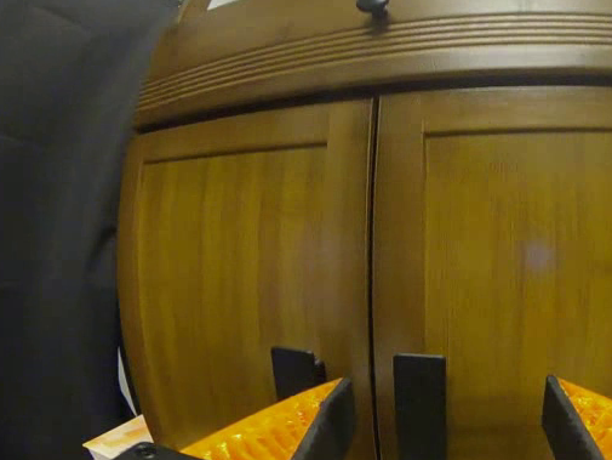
* **the shoe cabinet at (450, 260) camera distance:** 8.6 inches
* **measured distance pixel (415, 176) to pixel (474, 103):** 2.6 inches
